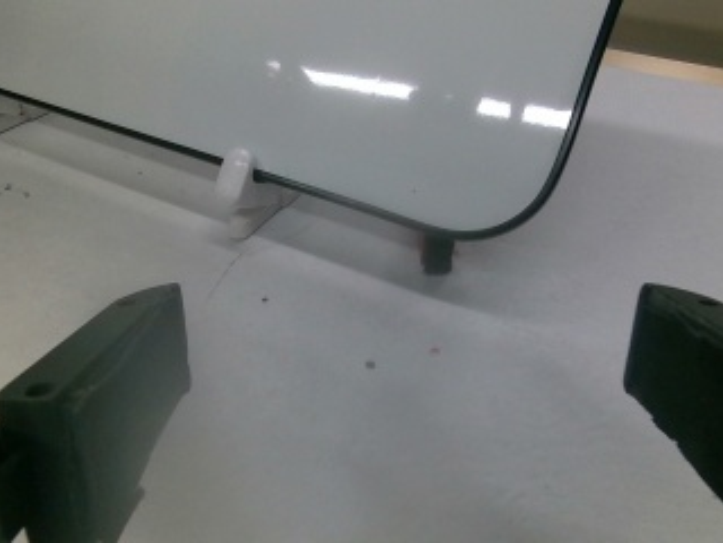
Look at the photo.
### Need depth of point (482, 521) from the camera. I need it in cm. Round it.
About 12cm from the camera.

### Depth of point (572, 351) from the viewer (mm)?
Depth: 159mm.

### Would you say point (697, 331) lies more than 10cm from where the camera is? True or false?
False

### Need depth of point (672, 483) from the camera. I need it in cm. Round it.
About 13cm.

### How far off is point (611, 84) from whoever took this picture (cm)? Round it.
30cm.

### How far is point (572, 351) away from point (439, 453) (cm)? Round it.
6cm

